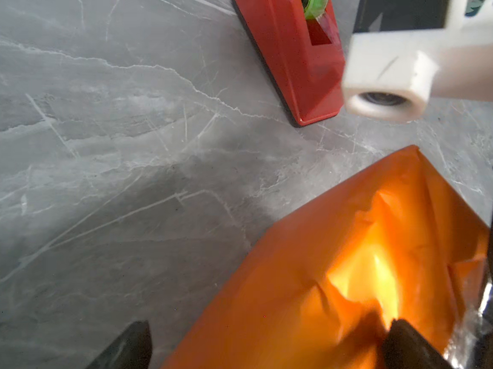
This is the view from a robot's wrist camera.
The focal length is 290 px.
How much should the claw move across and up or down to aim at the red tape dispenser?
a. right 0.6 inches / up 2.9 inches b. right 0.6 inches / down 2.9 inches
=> a
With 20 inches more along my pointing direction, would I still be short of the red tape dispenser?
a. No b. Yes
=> a
